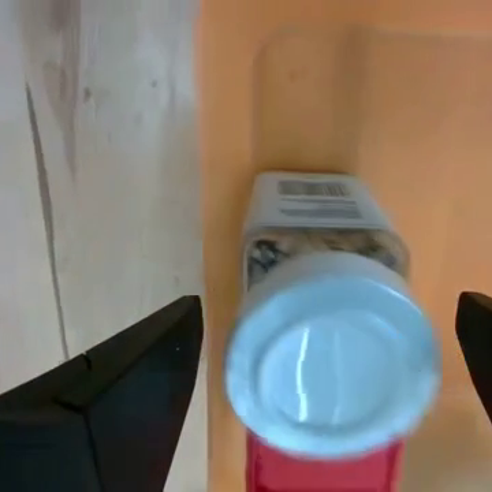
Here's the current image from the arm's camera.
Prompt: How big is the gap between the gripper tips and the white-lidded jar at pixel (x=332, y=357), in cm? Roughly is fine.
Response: 2 centimetres.

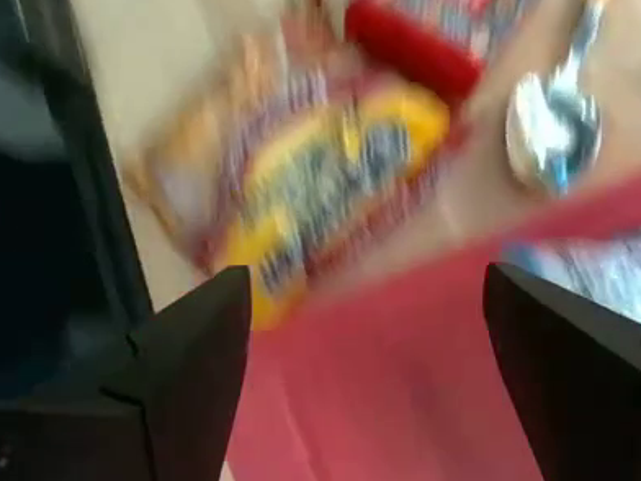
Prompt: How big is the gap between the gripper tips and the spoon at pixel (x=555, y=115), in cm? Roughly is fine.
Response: 16 centimetres.

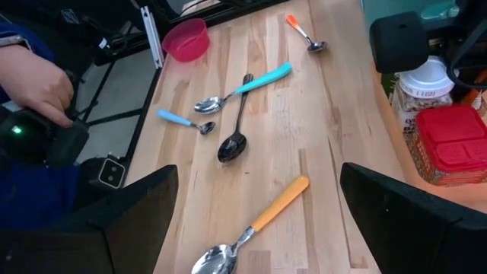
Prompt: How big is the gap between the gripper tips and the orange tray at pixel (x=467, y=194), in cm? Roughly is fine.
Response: 27 centimetres.

